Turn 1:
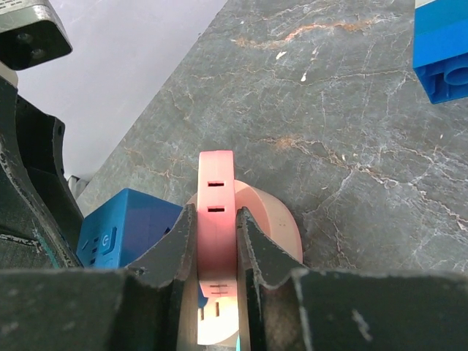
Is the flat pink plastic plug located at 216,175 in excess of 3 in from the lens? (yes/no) yes
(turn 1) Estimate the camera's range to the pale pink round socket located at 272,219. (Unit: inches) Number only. 7.1
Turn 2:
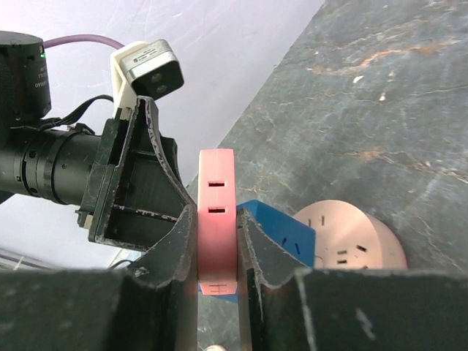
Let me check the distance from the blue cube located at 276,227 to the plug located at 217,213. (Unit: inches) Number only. 3.5
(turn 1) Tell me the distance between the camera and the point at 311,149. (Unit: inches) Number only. 8.4
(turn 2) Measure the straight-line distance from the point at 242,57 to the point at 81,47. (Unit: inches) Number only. 10.3
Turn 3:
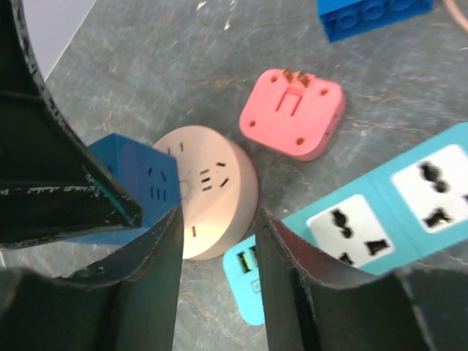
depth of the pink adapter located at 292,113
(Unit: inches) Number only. 8.6
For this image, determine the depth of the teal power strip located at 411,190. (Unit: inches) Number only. 6.3
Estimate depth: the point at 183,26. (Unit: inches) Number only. 12.4
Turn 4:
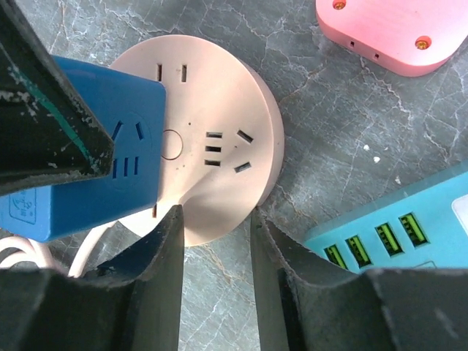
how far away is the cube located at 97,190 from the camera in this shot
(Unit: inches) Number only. 4.4
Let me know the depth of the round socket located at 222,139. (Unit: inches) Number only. 5.6
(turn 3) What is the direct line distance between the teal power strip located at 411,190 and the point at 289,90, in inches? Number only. 4.1
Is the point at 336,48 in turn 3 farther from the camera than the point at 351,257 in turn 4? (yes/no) yes
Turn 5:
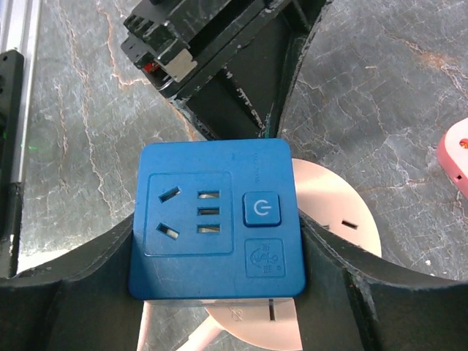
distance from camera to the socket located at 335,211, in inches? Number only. 6.9
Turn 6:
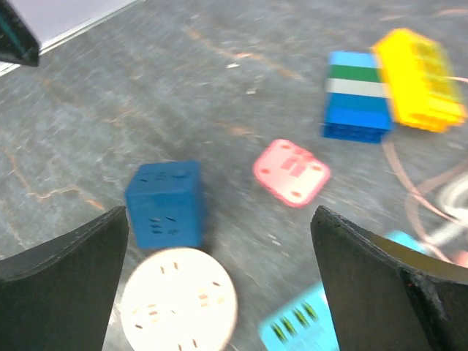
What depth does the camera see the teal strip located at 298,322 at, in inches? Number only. 10.2
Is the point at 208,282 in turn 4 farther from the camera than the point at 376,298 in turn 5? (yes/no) yes
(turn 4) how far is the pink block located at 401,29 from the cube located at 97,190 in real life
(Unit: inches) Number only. 5.5
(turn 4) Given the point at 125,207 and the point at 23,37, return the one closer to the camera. point at 23,37
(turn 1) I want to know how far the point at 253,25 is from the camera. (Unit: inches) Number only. 13.3
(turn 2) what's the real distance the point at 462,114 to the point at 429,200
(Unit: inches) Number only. 2.5
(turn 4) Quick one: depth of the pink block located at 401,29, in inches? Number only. 5.4
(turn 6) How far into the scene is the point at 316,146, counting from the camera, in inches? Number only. 14.0
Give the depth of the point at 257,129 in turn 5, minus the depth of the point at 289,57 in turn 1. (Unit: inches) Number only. -4.4
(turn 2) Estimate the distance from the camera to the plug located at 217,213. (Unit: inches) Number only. 5.2
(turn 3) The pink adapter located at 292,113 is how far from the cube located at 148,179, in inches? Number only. 4.2
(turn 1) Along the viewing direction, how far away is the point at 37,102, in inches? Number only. 19.2
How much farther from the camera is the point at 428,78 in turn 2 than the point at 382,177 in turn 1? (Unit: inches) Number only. 3.1
